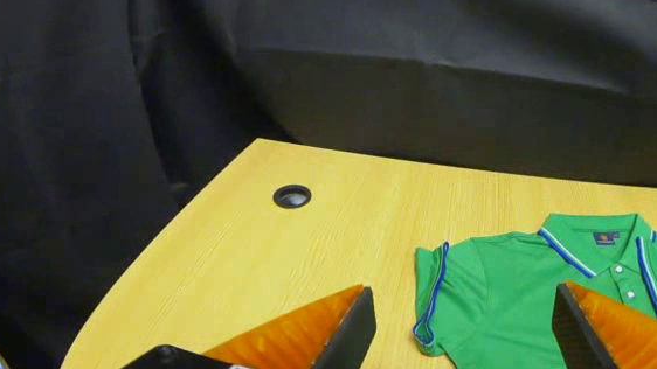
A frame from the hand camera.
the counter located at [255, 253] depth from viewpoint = 423 mm.
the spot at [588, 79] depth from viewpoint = 390 mm.
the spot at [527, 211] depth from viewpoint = 442 mm.
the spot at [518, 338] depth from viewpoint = 283 mm.
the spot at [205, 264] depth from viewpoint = 410 mm.
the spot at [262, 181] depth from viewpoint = 552 mm.
